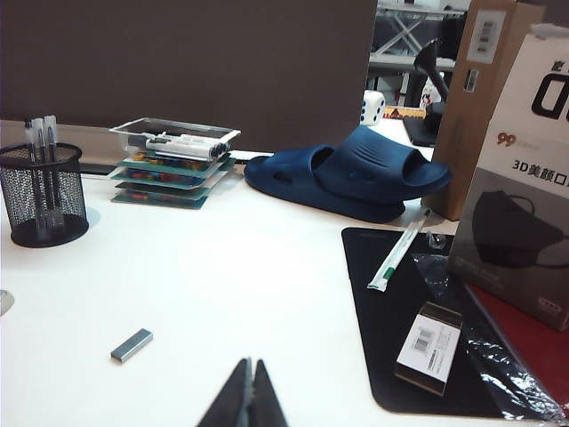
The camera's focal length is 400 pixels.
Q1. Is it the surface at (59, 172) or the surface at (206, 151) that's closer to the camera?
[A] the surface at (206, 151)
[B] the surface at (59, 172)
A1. B

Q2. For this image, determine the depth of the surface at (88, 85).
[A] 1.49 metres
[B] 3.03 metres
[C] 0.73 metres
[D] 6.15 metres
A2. C

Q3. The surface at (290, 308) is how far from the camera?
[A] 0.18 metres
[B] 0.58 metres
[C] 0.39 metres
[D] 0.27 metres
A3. C

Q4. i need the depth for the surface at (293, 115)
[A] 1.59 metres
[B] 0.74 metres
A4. B

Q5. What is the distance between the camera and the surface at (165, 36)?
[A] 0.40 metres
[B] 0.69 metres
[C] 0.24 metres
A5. B

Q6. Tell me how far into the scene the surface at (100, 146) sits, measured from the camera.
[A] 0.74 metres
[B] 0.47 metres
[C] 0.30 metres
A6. A

